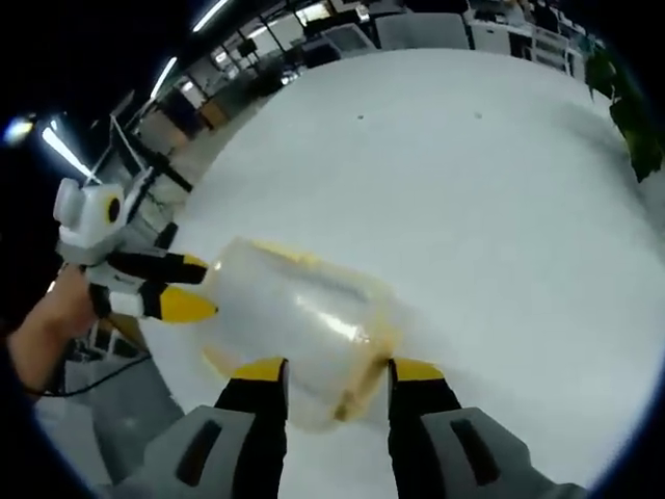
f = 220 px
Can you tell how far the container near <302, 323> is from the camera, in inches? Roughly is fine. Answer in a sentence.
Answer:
The camera is separated from the container near <302, 323> by 8 inches.
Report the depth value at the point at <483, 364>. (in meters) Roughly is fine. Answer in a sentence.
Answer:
The point at <483, 364> lies at roughly 0.13 meters from the camera.
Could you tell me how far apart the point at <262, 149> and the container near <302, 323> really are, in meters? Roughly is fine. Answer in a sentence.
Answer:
Between the point at <262, 149> and the container near <302, 323>, the distance is 0.41 meters.
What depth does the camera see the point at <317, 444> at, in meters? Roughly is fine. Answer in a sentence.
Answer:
The estimated depth of the point at <317, 444> from the camera is 0.15 meters.
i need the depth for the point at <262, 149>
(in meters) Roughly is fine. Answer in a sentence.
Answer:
The distance between the lens and the point at <262, 149> is 0.44 meters.
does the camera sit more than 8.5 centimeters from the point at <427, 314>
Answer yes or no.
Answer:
Yes
